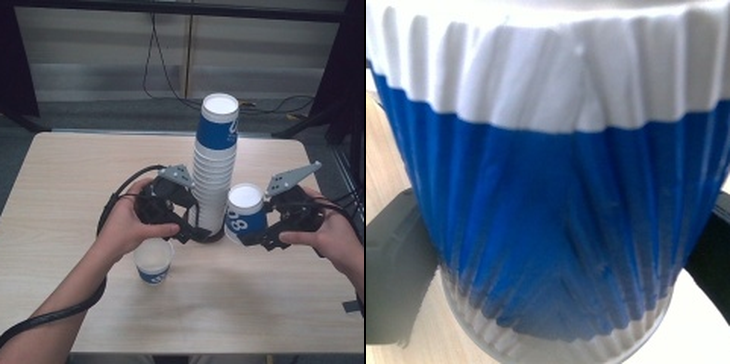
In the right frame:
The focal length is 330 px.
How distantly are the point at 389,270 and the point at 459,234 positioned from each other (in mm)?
17

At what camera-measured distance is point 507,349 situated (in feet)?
0.251

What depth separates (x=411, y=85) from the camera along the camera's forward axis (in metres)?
0.045

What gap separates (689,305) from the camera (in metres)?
0.235

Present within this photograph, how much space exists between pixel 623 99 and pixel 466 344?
228 mm

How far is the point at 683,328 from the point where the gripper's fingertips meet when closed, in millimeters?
174

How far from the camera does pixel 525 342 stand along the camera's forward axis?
0.073 metres

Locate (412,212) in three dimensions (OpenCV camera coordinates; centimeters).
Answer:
(-3.1, 0.7, 7.4)

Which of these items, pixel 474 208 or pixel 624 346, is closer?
pixel 474 208

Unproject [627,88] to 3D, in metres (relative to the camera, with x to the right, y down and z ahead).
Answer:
(0.010, -0.012, 0.042)

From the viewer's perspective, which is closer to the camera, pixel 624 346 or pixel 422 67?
pixel 422 67

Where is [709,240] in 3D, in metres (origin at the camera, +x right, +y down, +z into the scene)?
(0.039, 0.014, 0.083)

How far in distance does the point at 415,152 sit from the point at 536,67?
26mm

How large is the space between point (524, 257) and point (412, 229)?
1.13 inches

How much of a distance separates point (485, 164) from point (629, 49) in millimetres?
24

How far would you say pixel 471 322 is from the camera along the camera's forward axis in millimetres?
77

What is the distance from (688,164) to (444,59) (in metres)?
0.038

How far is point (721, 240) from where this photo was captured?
79 mm

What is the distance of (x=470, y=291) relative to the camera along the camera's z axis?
70mm

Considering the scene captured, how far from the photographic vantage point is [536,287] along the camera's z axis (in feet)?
0.203

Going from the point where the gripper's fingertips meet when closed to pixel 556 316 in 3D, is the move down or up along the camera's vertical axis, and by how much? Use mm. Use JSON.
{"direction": "down", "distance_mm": 21}

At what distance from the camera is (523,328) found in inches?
2.77

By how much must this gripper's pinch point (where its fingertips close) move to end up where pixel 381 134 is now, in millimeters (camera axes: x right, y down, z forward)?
(-154, -50, 180)

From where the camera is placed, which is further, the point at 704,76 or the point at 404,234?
the point at 404,234

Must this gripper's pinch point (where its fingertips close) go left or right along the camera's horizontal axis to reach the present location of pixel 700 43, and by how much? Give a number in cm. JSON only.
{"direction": "right", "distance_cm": 1.7}
